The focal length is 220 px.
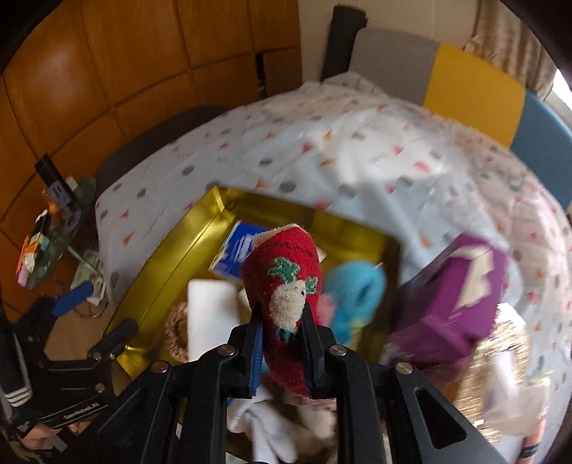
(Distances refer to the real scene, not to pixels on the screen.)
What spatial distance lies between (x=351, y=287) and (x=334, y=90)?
0.819 m

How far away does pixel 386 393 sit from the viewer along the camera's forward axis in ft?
0.208

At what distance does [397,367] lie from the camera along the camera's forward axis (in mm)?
67

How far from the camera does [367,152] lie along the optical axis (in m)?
0.386

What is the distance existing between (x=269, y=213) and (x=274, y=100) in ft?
1.985

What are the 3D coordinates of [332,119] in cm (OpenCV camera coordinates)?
(12.4, -31.2, 45.2)

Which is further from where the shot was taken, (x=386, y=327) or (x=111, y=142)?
(x=111, y=142)

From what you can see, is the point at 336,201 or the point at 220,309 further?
the point at 336,201

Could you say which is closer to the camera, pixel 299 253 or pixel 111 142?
pixel 299 253

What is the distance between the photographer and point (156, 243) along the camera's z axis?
0.324 meters

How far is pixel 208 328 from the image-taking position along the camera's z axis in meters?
0.212

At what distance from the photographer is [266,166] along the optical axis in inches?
16.03

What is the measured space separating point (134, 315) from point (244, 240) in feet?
0.592

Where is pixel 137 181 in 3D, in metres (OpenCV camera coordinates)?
(-0.363, -0.171, 0.449)

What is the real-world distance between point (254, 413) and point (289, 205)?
24.4cm

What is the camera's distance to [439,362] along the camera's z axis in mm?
141

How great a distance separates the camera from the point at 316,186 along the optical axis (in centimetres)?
35.2
